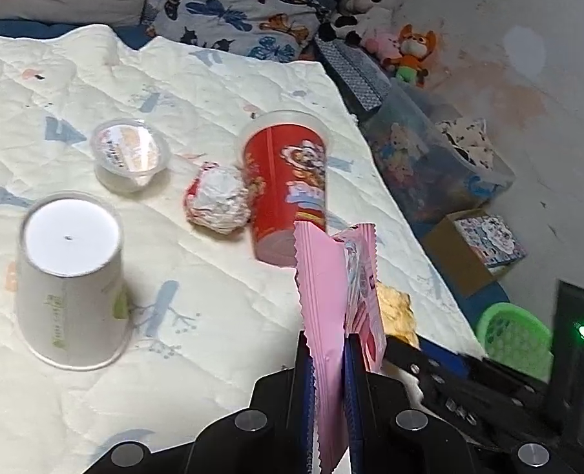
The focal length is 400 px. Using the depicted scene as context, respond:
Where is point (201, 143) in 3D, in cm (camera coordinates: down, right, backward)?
(-9.6, -9.3, -39.2)

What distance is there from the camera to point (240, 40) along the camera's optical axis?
4.335 feet

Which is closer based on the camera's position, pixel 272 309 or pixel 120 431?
pixel 120 431

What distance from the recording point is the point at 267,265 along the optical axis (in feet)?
1.060

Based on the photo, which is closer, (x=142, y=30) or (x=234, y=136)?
(x=234, y=136)

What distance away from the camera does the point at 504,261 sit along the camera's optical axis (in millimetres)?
1004

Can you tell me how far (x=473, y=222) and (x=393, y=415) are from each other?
1.143 m

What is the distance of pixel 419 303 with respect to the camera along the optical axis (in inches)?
14.83

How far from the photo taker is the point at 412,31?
136.8cm

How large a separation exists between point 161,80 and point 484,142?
0.956 metres

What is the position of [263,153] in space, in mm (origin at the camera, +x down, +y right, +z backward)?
(-69, -24, -324)

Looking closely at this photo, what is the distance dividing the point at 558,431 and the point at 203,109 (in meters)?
0.449

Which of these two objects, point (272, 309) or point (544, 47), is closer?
point (272, 309)

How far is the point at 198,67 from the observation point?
47.6 centimetres

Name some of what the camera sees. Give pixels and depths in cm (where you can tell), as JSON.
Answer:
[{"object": "pink snack wrapper", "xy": [329, 316], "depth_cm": 10.8}, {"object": "clear lidded tub", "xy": [130, 155]}, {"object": "crumpled foil ball", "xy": [219, 200], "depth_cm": 28.4}, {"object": "upturned white paper cup", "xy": [70, 281], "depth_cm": 15.2}, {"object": "red printed cup", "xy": [287, 187], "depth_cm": 30.2}]

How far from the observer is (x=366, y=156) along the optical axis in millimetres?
524

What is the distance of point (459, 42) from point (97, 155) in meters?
1.413

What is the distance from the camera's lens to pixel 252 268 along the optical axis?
1.028 ft
